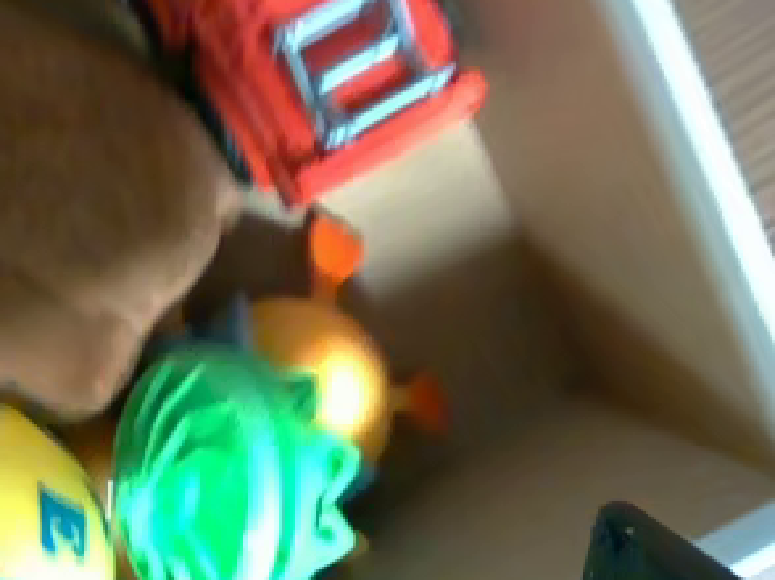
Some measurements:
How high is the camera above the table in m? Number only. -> 0.233
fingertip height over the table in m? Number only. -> 0.140
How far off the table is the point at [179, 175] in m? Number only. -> 0.060
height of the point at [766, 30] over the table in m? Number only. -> 0.000
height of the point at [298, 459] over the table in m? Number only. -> 0.074
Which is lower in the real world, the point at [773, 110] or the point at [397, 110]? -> point at [773, 110]
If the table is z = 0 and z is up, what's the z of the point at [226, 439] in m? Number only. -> 0.076
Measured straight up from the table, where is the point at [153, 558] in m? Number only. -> 0.076
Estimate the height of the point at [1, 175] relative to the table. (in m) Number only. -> 0.067
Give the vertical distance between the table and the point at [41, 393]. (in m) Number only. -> 0.068
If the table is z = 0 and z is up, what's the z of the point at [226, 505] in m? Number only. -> 0.078
